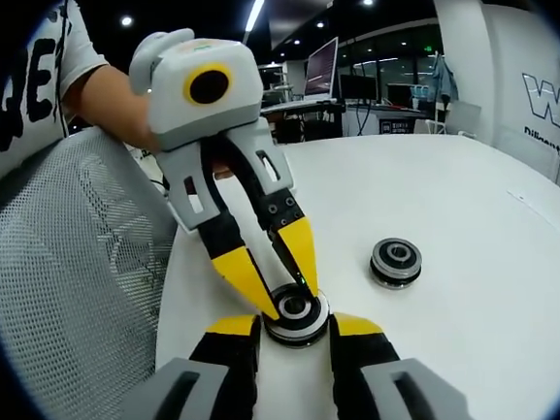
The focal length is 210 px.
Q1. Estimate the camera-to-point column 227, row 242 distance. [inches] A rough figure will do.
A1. 4 in, roughly.

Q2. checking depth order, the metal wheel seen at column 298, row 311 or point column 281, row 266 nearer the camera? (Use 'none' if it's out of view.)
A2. The nearer one is the metal wheel seen at column 298, row 311.

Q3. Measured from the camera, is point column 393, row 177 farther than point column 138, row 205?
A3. Yes

